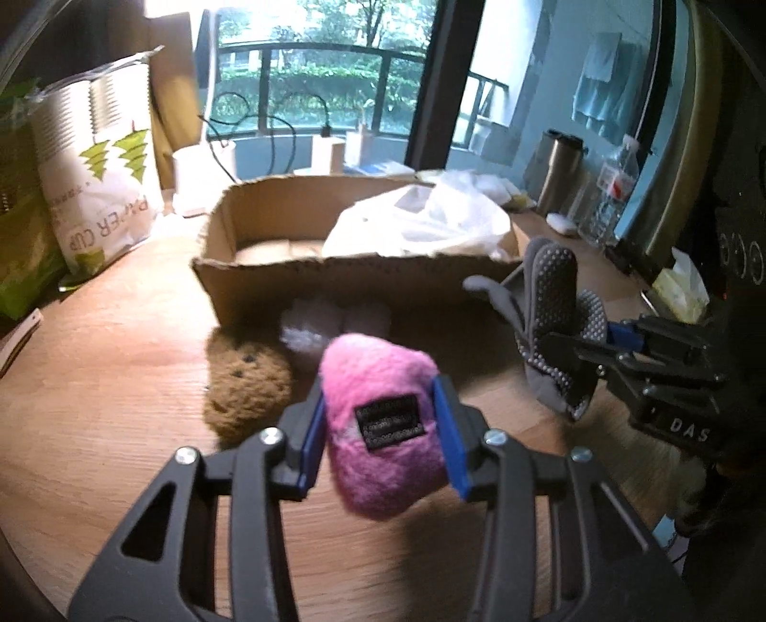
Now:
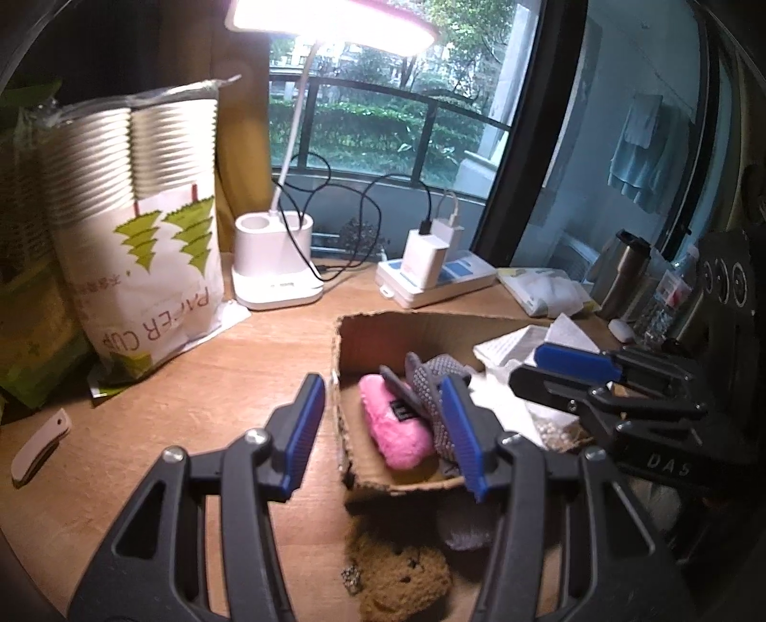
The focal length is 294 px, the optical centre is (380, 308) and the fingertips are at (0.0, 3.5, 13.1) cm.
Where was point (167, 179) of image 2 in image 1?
[115, 119]
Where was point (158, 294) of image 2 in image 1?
[109, 199]
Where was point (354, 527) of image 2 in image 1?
[212, 334]
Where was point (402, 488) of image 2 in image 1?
[228, 264]
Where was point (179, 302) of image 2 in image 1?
[124, 205]
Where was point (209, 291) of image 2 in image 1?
[148, 199]
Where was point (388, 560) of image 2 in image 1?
[226, 354]
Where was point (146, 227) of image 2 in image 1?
[100, 151]
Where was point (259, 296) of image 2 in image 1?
[191, 205]
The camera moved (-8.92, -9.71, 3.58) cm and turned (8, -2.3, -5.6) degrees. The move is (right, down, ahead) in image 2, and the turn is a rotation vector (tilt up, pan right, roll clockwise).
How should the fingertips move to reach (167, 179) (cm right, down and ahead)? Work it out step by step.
Same point in image 1: (115, 119)
Lens distortion: too large to triangulate
Depth ≈ 14.6 cm
Right of the camera ≈ -14.4 cm
Down from the camera ≈ -8.7 cm
From the fingertips = (right, down, depth) - fingertips = (-14.4, -8.7, 14.6) - (0.0, 3.5, 13.1) = (-14.4, -12.2, 1.5) cm
Between the fingers? no
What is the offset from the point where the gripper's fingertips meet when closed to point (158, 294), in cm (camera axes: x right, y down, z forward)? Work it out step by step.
Same point in image 1: (109, 199)
Lens distortion: too large to triangulate
Depth ≈ 17.1 cm
Right of the camera ≈ -16.3 cm
Down from the camera ≈ -1.0 cm
From the fingertips = (right, down, depth) - fingertips = (-16.3, -1.0, 17.1) - (0.0, 3.5, 13.1) = (-16.3, -4.5, 4.0) cm
Between the fingers? no
